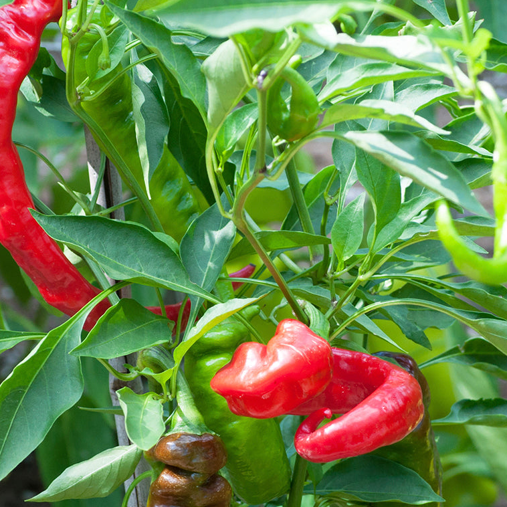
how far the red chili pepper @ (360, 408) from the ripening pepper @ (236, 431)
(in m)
0.082
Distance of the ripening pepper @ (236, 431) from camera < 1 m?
yes
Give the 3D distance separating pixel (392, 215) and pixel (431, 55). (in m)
0.132
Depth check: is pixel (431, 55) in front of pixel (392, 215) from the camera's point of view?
yes
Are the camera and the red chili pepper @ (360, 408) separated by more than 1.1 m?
no
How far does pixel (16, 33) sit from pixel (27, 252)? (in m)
0.113
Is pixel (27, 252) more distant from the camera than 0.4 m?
yes
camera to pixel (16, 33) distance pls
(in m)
0.688
